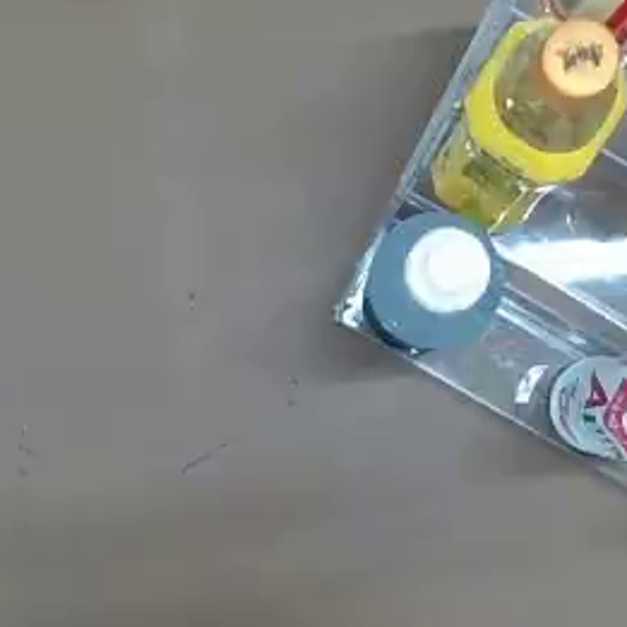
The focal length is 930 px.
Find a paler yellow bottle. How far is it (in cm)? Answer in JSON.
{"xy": [546, 102], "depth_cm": 35.1}
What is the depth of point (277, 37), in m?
0.64
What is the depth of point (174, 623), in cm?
66.9
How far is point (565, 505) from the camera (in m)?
0.66
